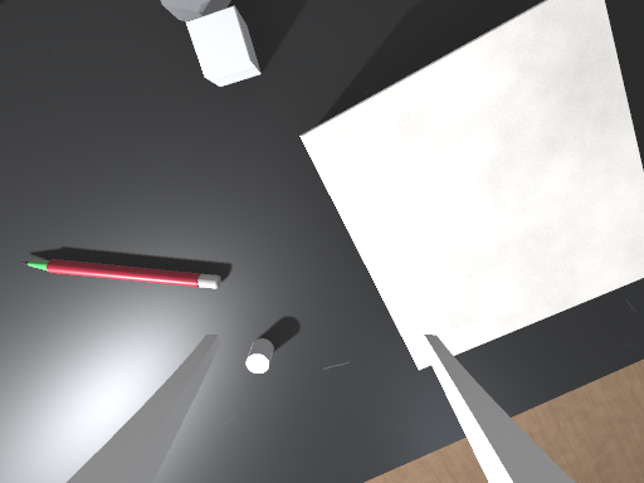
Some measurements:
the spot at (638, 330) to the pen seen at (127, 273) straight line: 398mm
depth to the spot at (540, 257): 176mm
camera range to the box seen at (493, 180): 164mm
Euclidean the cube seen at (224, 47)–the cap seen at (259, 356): 203mm
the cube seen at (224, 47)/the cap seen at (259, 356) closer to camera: the cube
